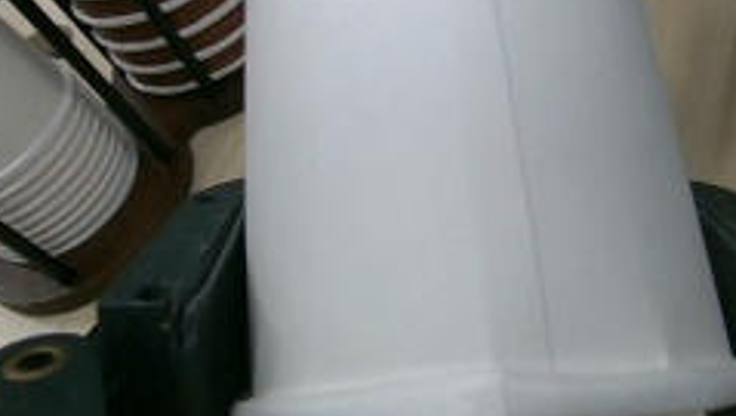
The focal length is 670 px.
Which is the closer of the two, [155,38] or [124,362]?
[124,362]

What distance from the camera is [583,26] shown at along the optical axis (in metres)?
0.072

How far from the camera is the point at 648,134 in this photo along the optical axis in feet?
0.239

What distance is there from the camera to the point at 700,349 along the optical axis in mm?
67

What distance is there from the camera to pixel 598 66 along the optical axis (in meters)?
0.072

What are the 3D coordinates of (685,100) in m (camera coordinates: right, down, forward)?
(0.118, -0.040, 0.240)

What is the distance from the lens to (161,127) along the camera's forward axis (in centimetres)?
30.9

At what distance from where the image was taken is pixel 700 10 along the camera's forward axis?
0.856 feet

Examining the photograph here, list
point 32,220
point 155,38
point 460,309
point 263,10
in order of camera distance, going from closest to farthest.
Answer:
point 460,309 < point 263,10 < point 32,220 < point 155,38

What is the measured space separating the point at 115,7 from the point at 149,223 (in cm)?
9.0

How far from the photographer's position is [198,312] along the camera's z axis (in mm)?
72

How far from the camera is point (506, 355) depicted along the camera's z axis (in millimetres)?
62

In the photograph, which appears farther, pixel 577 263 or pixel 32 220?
pixel 32 220

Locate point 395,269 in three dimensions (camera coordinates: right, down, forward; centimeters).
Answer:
(0.3, 0.6, 6.6)

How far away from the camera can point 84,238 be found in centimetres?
28.2

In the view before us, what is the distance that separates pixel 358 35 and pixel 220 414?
4.5 centimetres

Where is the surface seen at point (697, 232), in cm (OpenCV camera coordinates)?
(3.8, 0.3, 7.5)

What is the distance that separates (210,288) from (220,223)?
0.013m

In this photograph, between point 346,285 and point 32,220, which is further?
point 32,220

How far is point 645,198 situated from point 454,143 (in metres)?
0.022

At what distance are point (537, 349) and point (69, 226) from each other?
0.828 feet

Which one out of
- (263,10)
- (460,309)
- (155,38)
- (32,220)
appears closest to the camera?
(460,309)

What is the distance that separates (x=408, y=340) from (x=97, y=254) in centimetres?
24.2
